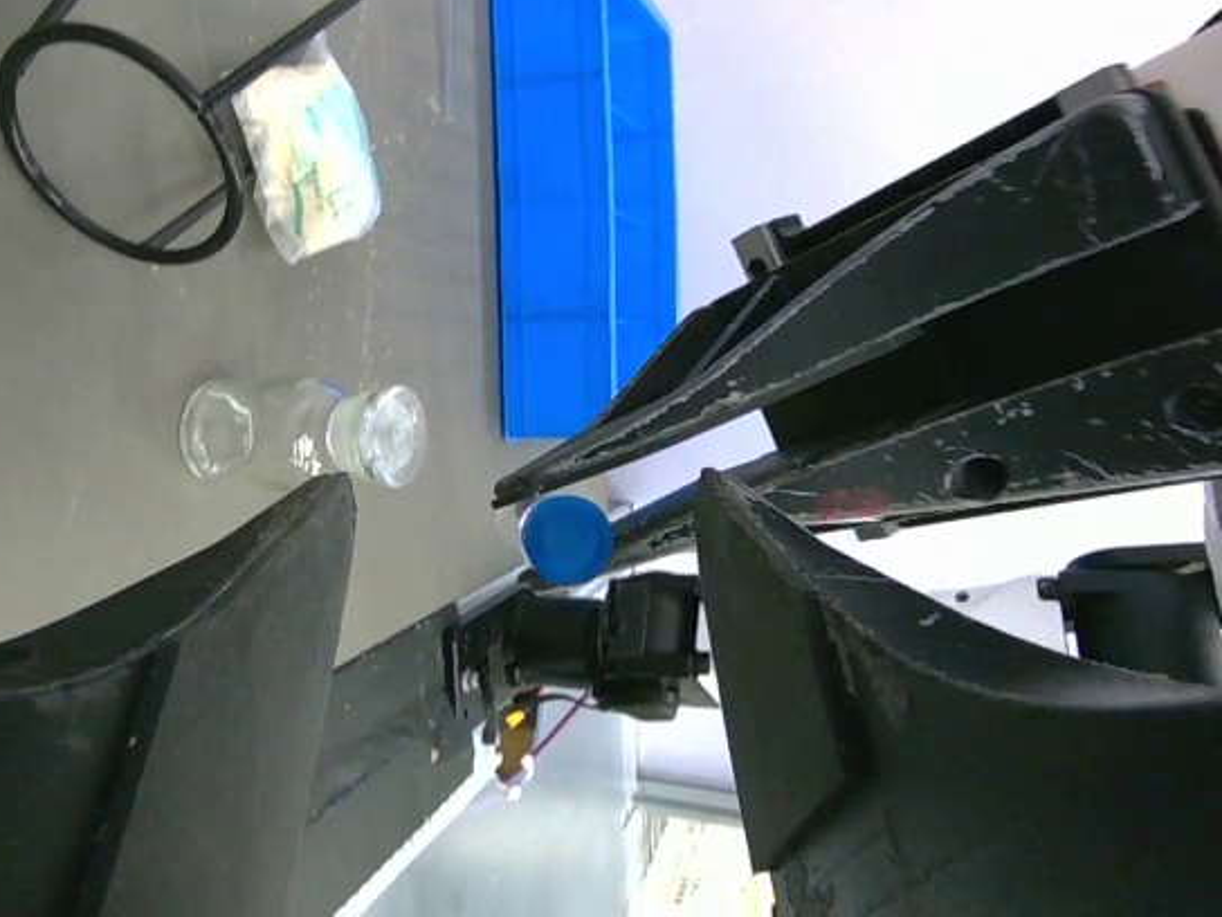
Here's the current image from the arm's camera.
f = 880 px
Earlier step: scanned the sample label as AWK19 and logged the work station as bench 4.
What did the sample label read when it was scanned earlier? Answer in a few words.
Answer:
AWK19
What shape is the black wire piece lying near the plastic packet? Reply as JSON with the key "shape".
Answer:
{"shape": "ring"}
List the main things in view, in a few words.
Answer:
Glass bottle, plastic packet, black ring stand, blue bin, blue cap, black grippers
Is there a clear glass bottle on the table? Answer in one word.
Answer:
Yes
In this picture, how far from the camera is the blue cap near (564,533)? In inches, please. A rough figure will do. Answer in a sentence.
Answer:
As far as I can tell, the blue cap near (564,533) is 6 inches from the camera.
